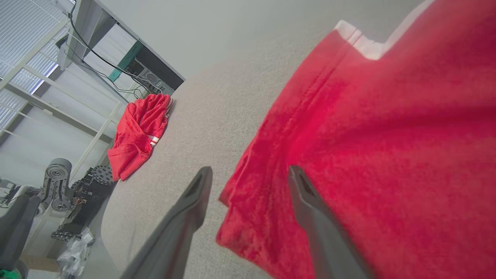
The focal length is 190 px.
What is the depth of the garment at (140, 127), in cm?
41.2
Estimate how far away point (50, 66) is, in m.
1.716
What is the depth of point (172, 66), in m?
0.928
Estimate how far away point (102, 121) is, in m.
2.026
